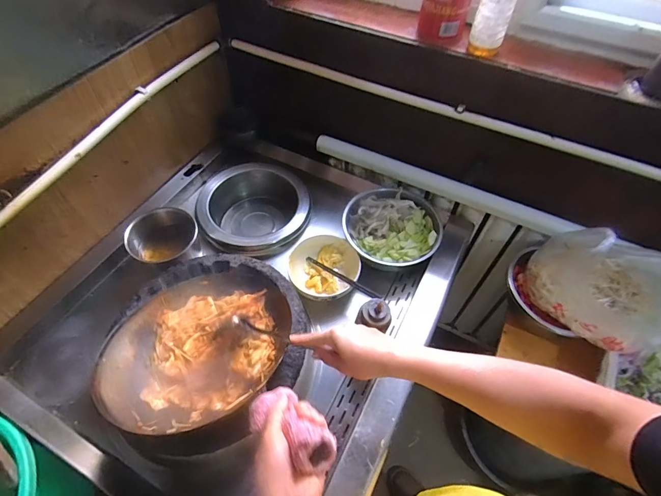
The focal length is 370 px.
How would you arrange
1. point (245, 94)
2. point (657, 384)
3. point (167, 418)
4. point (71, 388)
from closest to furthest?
point (167, 418)
point (71, 388)
point (657, 384)
point (245, 94)

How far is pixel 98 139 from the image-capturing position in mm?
788

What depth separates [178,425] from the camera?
602mm

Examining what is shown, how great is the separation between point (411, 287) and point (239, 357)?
43.7 centimetres

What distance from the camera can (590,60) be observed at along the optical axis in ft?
2.45

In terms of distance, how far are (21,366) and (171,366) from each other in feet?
1.15

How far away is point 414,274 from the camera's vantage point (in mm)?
893

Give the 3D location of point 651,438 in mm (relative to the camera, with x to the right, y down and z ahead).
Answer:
(261, 155, 301)

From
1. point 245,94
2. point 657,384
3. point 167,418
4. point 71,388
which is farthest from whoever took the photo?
point 245,94

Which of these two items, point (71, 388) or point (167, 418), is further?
point (71, 388)

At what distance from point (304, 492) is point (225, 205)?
794 mm

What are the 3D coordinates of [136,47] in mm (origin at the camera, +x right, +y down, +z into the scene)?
(-417, -432, 795)

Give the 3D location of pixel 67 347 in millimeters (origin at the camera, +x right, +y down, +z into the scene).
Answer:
(-574, 216, 808)

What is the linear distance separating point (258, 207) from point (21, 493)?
29.64 inches

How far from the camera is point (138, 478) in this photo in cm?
66.8

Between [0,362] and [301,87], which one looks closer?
[0,362]

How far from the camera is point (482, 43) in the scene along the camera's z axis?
71.6cm

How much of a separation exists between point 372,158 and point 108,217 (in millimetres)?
690

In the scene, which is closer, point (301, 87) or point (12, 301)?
point (12, 301)

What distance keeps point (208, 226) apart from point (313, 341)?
1.712 feet

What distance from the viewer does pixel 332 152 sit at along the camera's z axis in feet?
3.45

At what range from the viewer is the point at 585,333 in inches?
30.05

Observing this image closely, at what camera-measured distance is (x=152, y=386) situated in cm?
68.0
